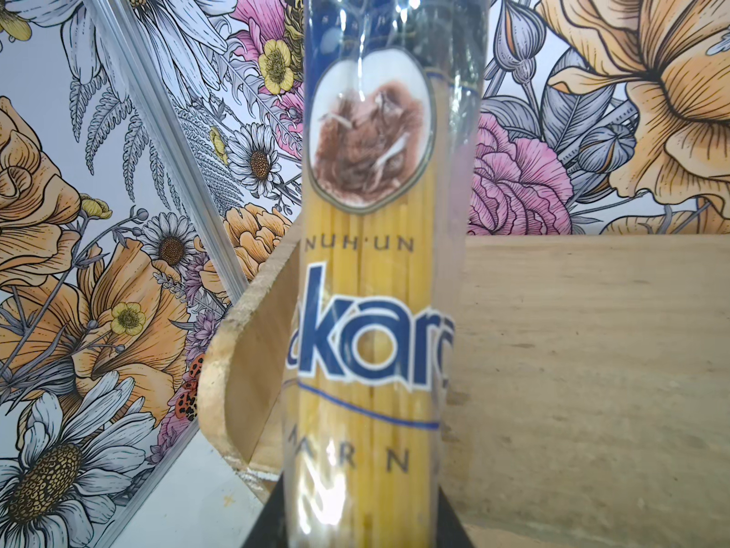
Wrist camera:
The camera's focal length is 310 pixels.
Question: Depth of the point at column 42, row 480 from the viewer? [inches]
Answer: 17.6in

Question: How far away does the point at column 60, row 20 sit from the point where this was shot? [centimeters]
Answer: 42.5cm

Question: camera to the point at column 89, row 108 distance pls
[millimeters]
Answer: 463mm

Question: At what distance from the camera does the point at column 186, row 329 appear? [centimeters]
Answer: 65.6cm

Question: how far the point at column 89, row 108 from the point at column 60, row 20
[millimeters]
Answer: 98mm

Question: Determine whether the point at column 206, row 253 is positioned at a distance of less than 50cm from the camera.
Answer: no

